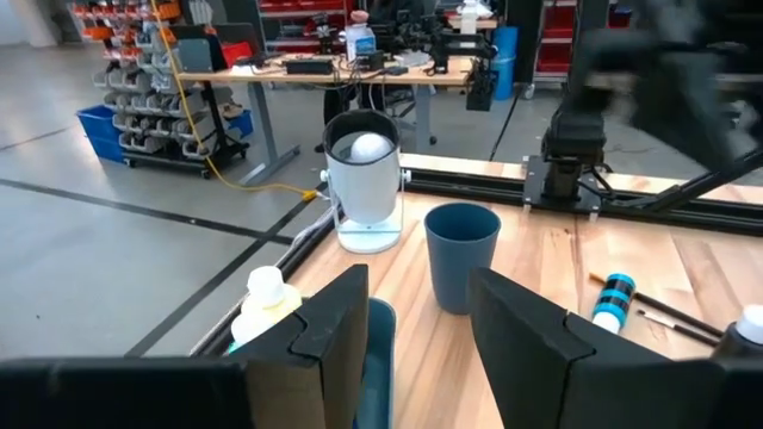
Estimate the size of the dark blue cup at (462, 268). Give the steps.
Real span: about 13.5 cm
Endpoints: (462, 203), (462, 314)
Apparent span = 314 - 203 = 111 px
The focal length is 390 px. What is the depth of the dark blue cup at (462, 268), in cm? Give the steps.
Distance from the camera = focal length * real span / apparent span = 390 * 13.5 / 111 = 47.4 cm
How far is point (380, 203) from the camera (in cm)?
57.3
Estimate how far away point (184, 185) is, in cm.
278.6
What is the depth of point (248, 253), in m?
2.038
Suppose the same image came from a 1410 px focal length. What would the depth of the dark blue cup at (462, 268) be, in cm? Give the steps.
Distance from the camera = focal length * real span / apparent span = 1410 * 13.5 / 111 = 171.5 cm
